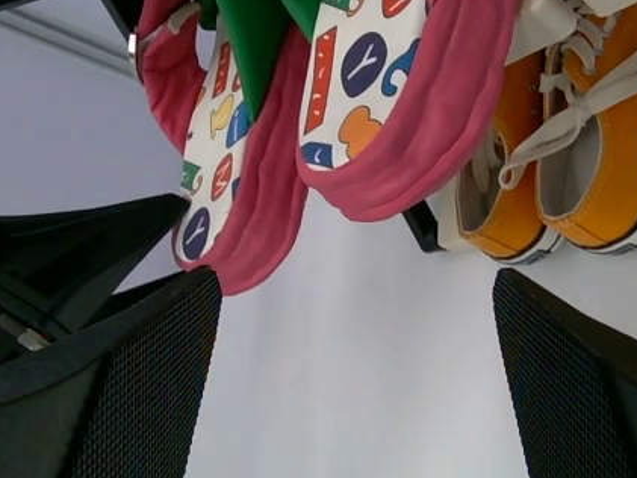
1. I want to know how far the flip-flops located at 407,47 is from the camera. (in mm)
Roughly 191 mm.
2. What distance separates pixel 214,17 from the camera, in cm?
Roughly 32.7 cm.
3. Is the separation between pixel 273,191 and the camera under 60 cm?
Yes.
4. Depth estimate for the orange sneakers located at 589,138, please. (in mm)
Roughly 352 mm.
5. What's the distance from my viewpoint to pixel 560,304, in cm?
Roughly 12.0 cm.
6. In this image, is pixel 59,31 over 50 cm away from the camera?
Yes.
